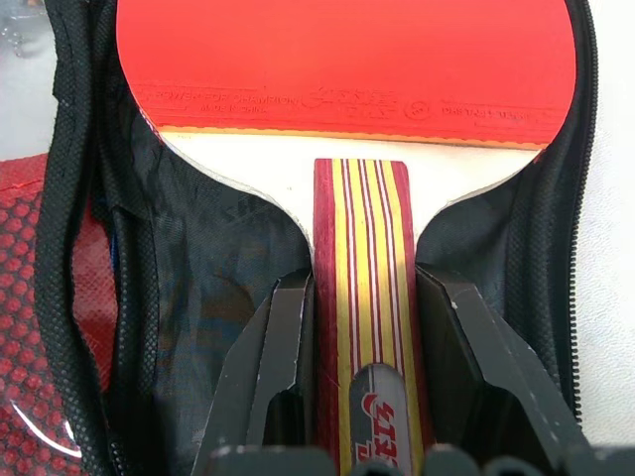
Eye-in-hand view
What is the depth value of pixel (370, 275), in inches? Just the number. 3.4
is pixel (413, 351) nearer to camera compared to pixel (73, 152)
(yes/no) Yes.
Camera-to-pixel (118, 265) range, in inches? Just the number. 4.3
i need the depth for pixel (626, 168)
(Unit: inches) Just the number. 5.2
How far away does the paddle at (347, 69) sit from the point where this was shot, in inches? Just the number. 4.3
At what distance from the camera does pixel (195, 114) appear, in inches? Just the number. 4.1
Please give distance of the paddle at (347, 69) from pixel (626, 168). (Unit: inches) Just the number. 4.1
